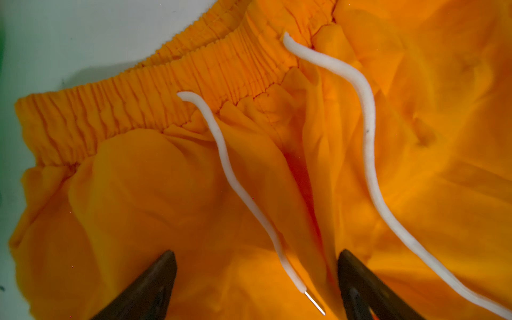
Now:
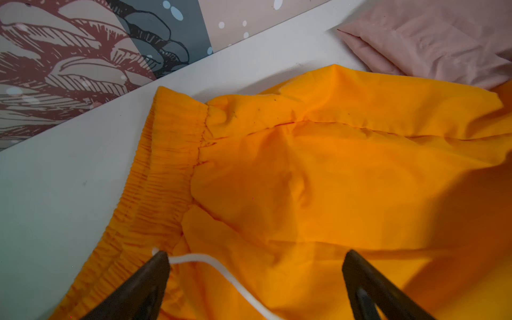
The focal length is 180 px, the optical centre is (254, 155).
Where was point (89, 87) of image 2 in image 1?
out of view
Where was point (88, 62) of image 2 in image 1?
out of view
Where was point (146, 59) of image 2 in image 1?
out of view
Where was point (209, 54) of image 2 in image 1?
out of view
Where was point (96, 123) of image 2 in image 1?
out of view
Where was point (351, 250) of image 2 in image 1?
on the gripper
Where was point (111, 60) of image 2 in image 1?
out of view
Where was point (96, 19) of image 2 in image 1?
out of view
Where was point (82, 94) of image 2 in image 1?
out of view
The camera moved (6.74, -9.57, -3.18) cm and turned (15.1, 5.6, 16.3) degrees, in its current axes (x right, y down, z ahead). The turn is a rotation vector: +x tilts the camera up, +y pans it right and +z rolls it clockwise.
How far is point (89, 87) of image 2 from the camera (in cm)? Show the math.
Same point in image 1: out of view, so can't triangulate
Depth: about 21.7 cm
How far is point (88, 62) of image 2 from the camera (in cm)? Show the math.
Same point in image 1: out of view, so can't triangulate
Depth: about 19.9 cm
